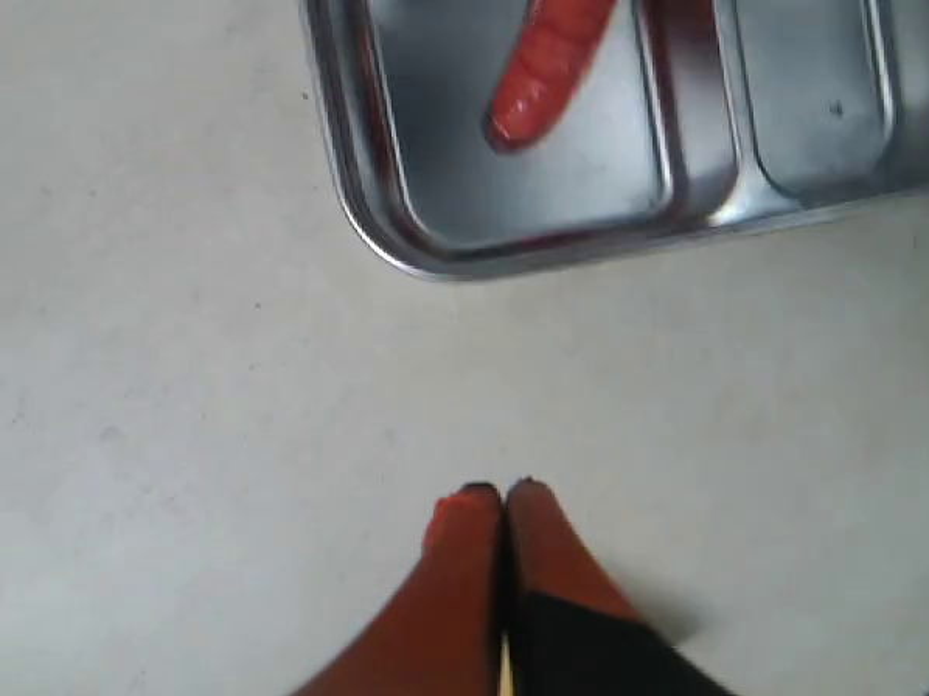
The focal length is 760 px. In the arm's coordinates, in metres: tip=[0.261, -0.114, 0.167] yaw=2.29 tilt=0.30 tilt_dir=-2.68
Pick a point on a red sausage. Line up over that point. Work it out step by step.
Red sausage: at (564, 30)
Going straight down, the gripper lands at: (463, 391)
Gap right in the picture ≈ 0.034 m
Gap up in the picture ≈ 0.127 m
Picture right, in the arm's axes = (cos(yaw), sin(yaw)) = (cos(2.29), sin(2.29)) = (-0.659, 0.752)
Picture up, in the arm's axes = (-sin(yaw), cos(yaw)) = (-0.752, -0.659)
Move = gap right × picture right + gap up × picture up = 0.034 × (-0.659, 0.752) + 0.127 × (-0.752, -0.659) = (-0.118, -0.058) m
Target = tip + move = (0.261, -0.114) + (-0.118, -0.058) = (0.143, -0.172) m
Distance to move = √((-0.118)² + (-0.058)²) = 0.131 m
Lined up before the move (within 0.02 m)? 0.131 ≥ 0.02, so no
